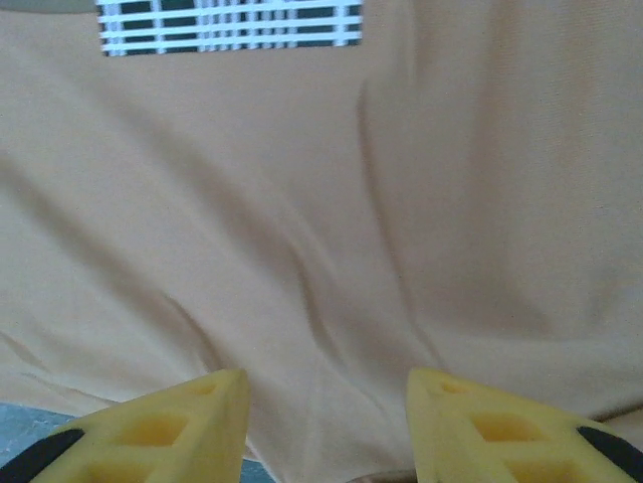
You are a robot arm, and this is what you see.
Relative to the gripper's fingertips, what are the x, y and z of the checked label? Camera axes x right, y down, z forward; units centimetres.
(-2.6, -9.0, 0.8)

